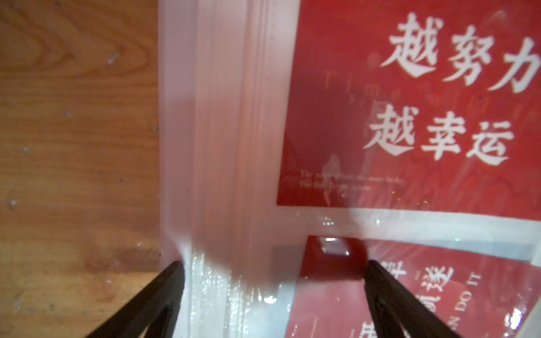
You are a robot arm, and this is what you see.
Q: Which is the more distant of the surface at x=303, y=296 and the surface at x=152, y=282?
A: the surface at x=303, y=296
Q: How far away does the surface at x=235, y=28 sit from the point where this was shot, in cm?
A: 7.5 centimetres
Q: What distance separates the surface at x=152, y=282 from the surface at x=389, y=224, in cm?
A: 11.4 centimetres
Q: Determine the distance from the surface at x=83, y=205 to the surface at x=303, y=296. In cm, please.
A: 11.7 centimetres
